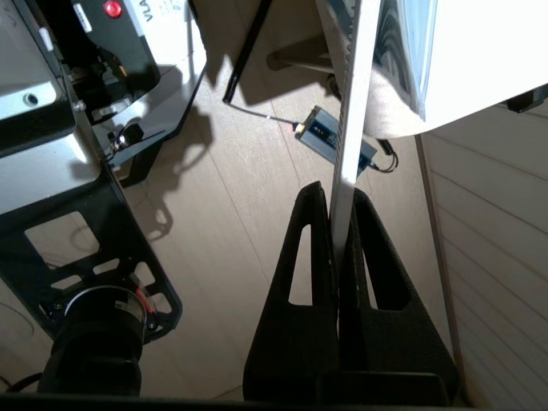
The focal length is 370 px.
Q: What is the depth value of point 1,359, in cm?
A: 114.7 centimetres
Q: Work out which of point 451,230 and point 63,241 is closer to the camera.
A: point 63,241
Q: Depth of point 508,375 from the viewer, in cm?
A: 108.2 centimetres
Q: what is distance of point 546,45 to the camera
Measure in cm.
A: 24.5 centimetres
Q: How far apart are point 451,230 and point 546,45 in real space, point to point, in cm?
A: 95.6 centimetres
